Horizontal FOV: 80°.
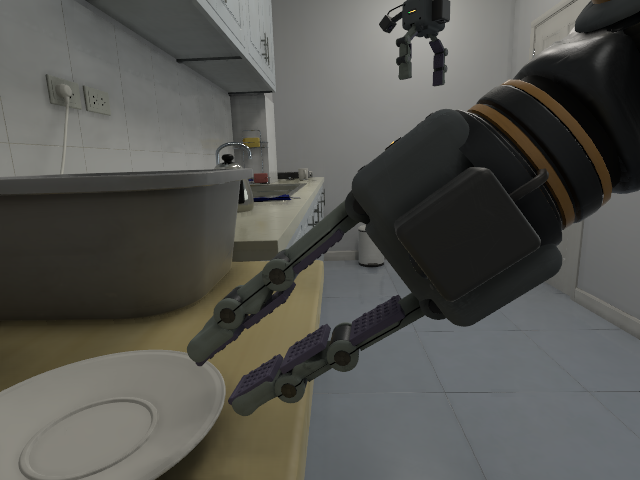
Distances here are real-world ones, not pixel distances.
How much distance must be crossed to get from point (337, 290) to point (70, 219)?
2701 mm

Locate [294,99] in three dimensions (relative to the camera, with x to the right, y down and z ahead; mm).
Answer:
(-242, -1333, 3625)

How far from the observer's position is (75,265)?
1.245ft

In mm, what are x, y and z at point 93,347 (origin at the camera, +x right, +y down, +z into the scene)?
(-203, 96, 342)

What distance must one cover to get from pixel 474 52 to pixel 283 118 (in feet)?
6.065

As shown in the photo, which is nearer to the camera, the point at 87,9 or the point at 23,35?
the point at 23,35

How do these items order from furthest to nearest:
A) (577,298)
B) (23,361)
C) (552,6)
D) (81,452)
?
(552,6) → (577,298) → (23,361) → (81,452)

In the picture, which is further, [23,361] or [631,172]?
[23,361]

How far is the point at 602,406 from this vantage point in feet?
5.010

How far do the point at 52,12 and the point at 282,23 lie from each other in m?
2.888

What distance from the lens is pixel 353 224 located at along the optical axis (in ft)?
0.562

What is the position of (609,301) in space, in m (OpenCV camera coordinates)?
(1.742, 0.370, 2.299)

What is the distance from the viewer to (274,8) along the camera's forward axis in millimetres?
3474

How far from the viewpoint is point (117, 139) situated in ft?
4.174

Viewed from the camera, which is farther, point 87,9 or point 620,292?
point 620,292

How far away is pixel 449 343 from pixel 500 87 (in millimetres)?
2135

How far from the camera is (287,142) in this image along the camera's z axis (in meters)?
3.707

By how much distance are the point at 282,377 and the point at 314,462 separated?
1.302 m

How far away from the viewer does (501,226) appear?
0.120 meters

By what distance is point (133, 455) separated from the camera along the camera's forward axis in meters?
0.201

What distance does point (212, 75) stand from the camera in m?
2.129

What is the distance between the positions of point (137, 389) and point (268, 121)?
2703 mm

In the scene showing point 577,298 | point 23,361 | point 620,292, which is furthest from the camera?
point 577,298
